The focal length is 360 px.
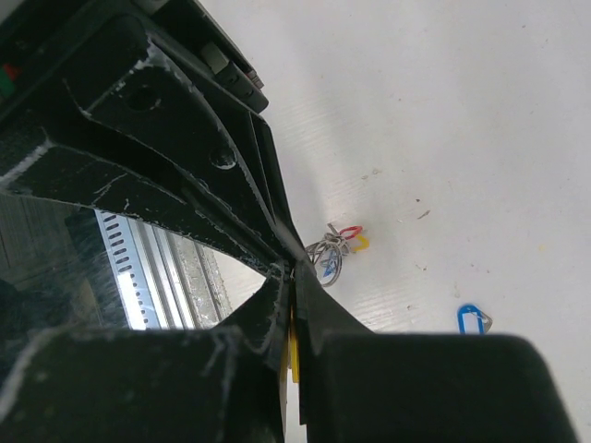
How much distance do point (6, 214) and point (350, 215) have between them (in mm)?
624

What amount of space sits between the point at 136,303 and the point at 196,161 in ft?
1.205

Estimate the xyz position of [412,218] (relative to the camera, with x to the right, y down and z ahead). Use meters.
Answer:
(0.122, -0.006, 0.378)

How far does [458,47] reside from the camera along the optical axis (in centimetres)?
37.9

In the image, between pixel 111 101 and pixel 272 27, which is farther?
pixel 272 27

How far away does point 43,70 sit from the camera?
0.260ft

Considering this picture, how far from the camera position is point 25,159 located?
0.082 m

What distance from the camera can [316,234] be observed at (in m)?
0.392

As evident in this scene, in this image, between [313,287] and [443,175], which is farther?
[443,175]

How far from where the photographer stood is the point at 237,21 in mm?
417

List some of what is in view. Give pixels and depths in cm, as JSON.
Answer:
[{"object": "blue tag", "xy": [473, 318], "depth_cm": 36.1}]

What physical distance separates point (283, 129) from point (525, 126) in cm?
25.4

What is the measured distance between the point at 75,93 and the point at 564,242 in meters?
0.423

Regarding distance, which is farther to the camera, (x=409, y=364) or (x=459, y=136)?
(x=459, y=136)

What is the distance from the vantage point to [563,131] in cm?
36.0

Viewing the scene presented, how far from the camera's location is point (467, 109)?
0.375 m

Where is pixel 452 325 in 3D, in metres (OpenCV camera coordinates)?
(0.160, 0.104, 0.368)

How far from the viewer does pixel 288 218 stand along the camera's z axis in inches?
6.75
